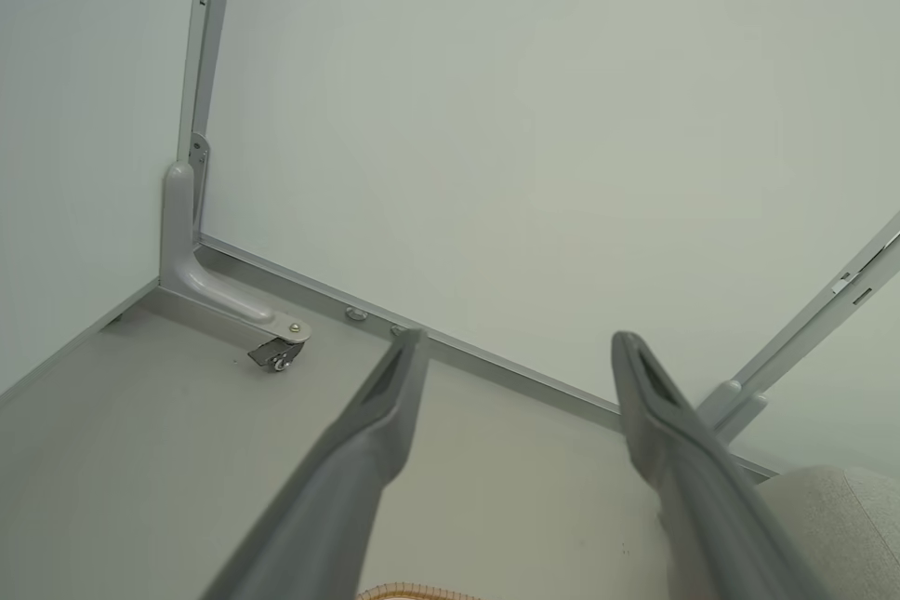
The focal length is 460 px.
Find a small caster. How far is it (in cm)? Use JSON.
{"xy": [276, 352], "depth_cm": 61.8}
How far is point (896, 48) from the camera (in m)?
0.51
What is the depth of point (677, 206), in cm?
63.0
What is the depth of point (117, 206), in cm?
44.1
